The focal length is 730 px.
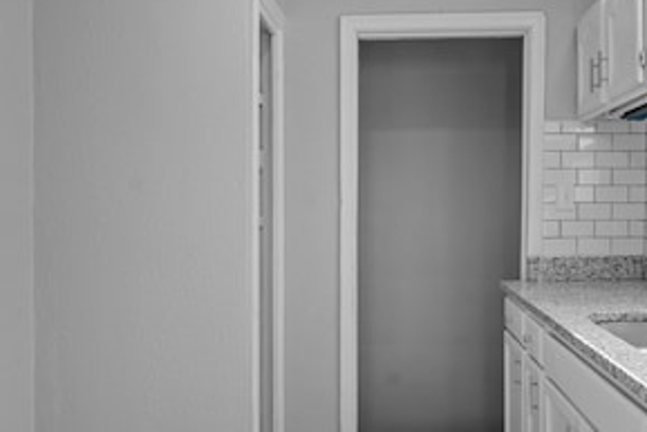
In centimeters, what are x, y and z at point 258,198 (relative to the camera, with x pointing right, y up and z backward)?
(-25, 7, -299)

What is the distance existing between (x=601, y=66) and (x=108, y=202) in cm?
194

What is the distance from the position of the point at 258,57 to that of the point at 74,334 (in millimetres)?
1268

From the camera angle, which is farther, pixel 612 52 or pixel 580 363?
pixel 612 52

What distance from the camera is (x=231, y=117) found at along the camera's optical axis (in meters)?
2.70

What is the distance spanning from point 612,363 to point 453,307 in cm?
242

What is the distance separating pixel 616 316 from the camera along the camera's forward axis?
2.23 meters

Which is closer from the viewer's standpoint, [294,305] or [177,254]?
[177,254]

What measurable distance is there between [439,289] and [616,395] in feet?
7.85

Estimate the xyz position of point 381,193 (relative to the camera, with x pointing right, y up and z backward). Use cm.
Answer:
(33, 12, -396)

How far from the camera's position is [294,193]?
3.33 meters

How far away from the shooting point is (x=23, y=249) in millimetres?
2701

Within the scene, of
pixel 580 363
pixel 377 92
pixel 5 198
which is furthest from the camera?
pixel 377 92

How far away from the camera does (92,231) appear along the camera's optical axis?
275 centimetres

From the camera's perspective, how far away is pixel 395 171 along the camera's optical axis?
395cm

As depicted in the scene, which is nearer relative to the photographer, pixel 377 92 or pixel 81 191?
pixel 81 191

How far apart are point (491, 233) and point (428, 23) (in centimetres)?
123

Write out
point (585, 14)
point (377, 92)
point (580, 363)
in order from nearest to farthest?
point (580, 363) → point (585, 14) → point (377, 92)

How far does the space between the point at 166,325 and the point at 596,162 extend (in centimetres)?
198

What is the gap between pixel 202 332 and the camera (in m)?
2.72

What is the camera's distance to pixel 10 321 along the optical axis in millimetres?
2609

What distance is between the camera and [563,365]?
208 centimetres

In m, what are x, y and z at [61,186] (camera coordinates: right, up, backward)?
(-0.93, 0.10, -2.76)
